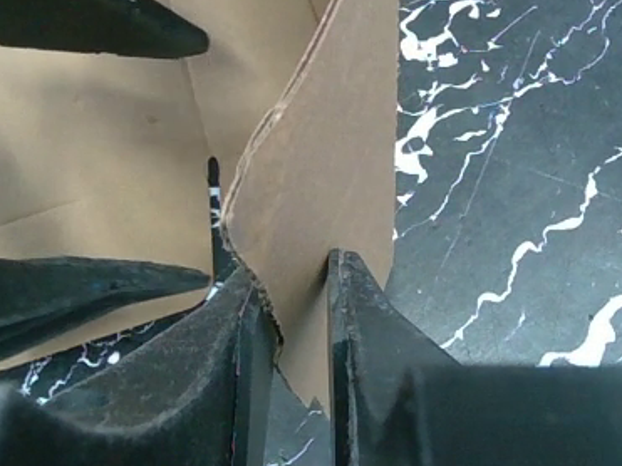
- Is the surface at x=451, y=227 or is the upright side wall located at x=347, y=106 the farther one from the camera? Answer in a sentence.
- Measured from the camera, the farther of the surface at x=451, y=227 and the upright side wall located at x=347, y=106 is the surface at x=451, y=227.
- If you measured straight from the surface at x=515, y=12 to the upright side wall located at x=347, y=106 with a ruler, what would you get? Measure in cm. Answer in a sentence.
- The distance from the surface at x=515, y=12 to the upright side wall located at x=347, y=106 is 19.4 cm.
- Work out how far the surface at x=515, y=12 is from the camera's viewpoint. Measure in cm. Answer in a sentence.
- Measured from the camera, the surface at x=515, y=12 is 29.7 cm away.
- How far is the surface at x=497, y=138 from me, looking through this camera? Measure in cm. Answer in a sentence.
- The surface at x=497, y=138 lies at roughly 27.9 cm from the camera.
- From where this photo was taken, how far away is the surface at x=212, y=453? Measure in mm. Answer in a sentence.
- The surface at x=212, y=453 lies at roughly 86 mm from the camera.
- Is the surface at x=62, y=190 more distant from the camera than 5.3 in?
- Yes
